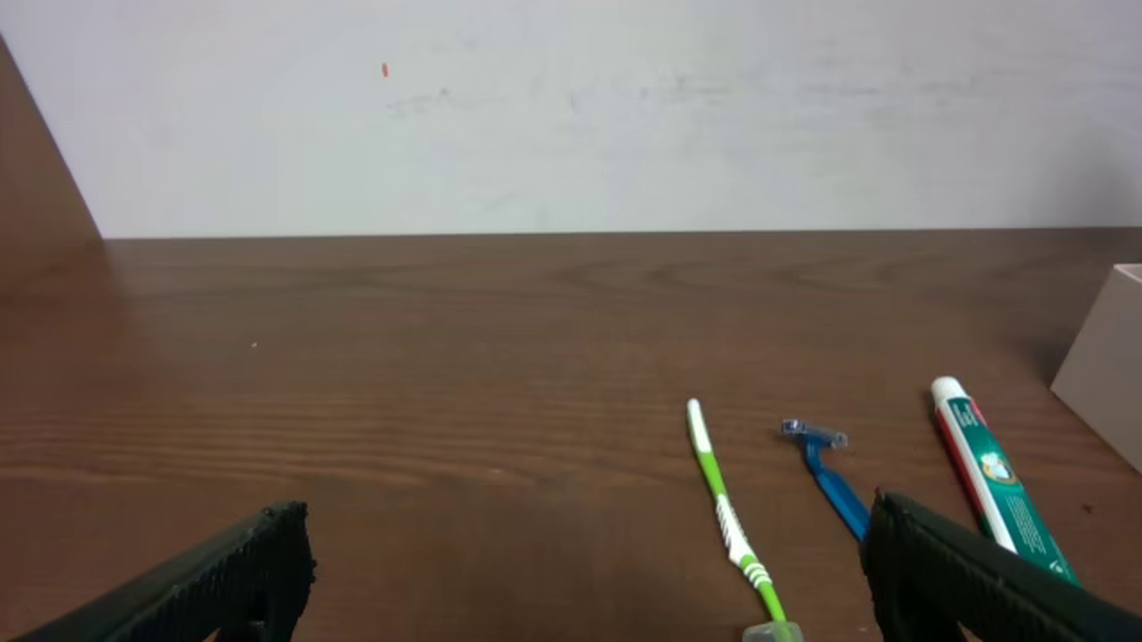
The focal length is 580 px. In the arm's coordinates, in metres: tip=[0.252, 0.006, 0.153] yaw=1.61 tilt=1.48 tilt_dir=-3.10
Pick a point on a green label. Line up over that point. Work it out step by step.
Green label: at (1037, 546)
Where the gripper would land: below the picture
Error right in the picture ≈ 0.213 m
Error up in the picture ≈ 0.109 m
Picture right, in the arm's axes = (cos(yaw), sin(yaw)) = (cos(1.61), sin(1.61)) = (-0.039, 0.999)
Picture up, in the arm's axes = (-sin(yaw), cos(yaw)) = (-0.999, -0.039)
Move = error right × picture right + error up × picture up = 0.213 × (-0.039, 0.999) + 0.109 × (-0.999, -0.039) = (-0.117, 0.209) m
Goal = tip + move = (0.252, 0.006) + (-0.117, 0.209) = (0.135, 0.215) m
Distance to move = √((-0.117)² + 0.209²) = 0.240 m
Lined up before the move (within 0.02 m)? 0.240 ≥ 0.02, so no
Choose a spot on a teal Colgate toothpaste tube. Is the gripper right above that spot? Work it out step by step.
Teal Colgate toothpaste tube: at (1009, 516)
Where the gripper would land: below the picture
Error right in the picture ≈ 0.209 m
Error up in the picture ≈ 0.124 m
Picture right, in the arm's axes = (cos(yaw), sin(yaw)) = (cos(1.61), sin(1.61)) = (-0.039, 0.999)
Picture up, in the arm's axes = (-sin(yaw), cos(yaw)) = (-0.999, -0.039)
Move = error right × picture right + error up × picture up = 0.209 × (-0.039, 0.999) + 0.124 × (-0.999, -0.039) = (-0.132, 0.204) m
Goal = tip + move = (0.252, 0.006) + (-0.132, 0.204) = (0.120, 0.210) m
Distance to move = √((-0.132)² + 0.204²) = 0.243 m
Lined up (within 0.02 m)? 0.243 ≥ 0.02, so no
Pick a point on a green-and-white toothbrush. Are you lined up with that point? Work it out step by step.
Green-and-white toothbrush: at (739, 546)
Where the gripper would land: below the picture
Error right in the picture ≈ 0.079 m
Error up in the picture ≈ 0.115 m
Picture right, in the arm's axes = (cos(yaw), sin(yaw)) = (cos(1.61), sin(1.61)) = (-0.039, 0.999)
Picture up, in the arm's axes = (-sin(yaw), cos(yaw)) = (-0.999, -0.039)
Move = error right × picture right + error up × picture up = 0.079 × (-0.039, 0.999) + 0.115 × (-0.999, -0.039) = (-0.118, 0.074) m
Goal = tip + move = (0.252, 0.006) + (-0.118, 0.074) = (0.134, 0.080) m
Distance to move = √((-0.118)² + 0.074²) = 0.139 m
Lined up (within 0.02 m)? 0.139 ≥ 0.02, so no
